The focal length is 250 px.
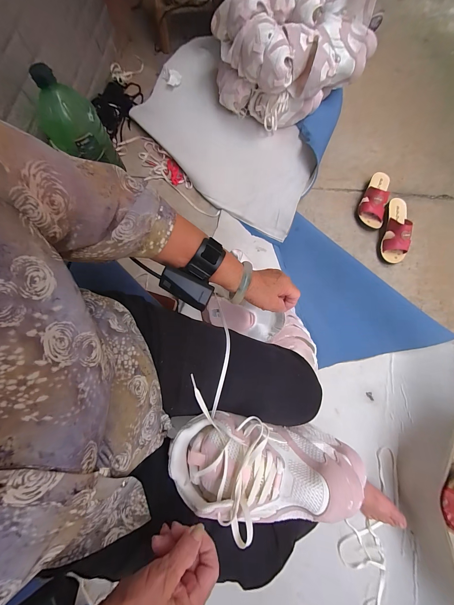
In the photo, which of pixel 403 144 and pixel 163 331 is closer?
pixel 163 331

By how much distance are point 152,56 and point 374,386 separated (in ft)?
5.154

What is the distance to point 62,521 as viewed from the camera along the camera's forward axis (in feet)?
0.600

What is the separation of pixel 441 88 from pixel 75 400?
161.2 cm

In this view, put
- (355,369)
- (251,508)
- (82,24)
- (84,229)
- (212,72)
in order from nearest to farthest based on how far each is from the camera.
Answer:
1. (84,229)
2. (251,508)
3. (355,369)
4. (82,24)
5. (212,72)

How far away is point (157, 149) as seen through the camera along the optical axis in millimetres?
936

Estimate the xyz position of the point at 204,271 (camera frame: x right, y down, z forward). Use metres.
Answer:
(-0.030, -0.041, 0.334)

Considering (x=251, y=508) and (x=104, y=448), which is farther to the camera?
(x=251, y=508)

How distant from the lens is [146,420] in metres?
0.311

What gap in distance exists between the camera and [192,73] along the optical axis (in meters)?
1.032

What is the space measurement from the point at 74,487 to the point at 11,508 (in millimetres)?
36

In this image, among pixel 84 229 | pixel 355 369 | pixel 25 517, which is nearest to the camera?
pixel 25 517

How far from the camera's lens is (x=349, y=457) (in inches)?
14.92

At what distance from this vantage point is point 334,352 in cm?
74.2

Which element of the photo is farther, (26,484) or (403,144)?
(403,144)

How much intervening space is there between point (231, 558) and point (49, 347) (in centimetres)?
41.6

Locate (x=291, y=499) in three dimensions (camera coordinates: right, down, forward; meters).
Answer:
(0.083, 0.255, 0.319)

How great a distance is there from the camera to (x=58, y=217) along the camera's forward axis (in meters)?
0.211

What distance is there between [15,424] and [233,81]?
1.152 metres

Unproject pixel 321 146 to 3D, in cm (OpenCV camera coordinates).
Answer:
(34.1, -56.1, 88.6)

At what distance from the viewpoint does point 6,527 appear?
16.2 cm

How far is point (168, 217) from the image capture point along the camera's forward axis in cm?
29.5

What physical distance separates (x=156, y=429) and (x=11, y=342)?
235 mm
